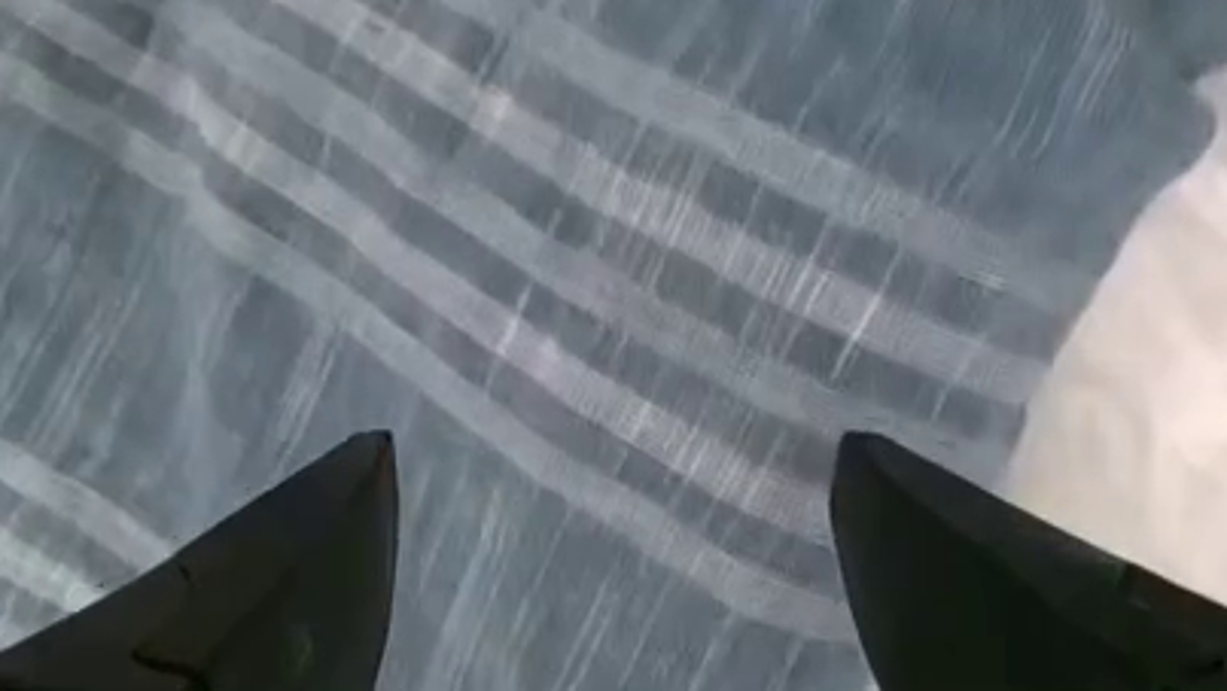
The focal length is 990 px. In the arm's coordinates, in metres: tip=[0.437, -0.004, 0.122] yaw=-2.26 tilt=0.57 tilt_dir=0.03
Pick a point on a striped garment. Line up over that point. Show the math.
Striped garment: at (567, 114)
Going straight down, the gripper lands at: (765, 428)
Error right in the image ≈ -0.033 m
Error up in the image ≈ 0.062 m
Image right, in the arm's axes = (cos(yaw), sin(yaw)) = (cos(-2.26), sin(-2.26)) = (-0.636, -0.772)
Image up, in the arm's axes = (-sin(yaw), cos(yaw)) = (0.772, -0.636)
Move = error right × image right + error up × image up = -0.033 × (-0.636, -0.772) + 0.062 × (0.772, -0.636) = (0.069, -0.014) m
New position = tip + move = (0.437, -0.004) + (0.069, -0.014) = (0.506, -0.018) m
Length of the move = √(0.069² + (-0.014)²) = 0.070 m
Lined up to begin with (within 0.02 m)? 0.070 ≥ 0.02, so no
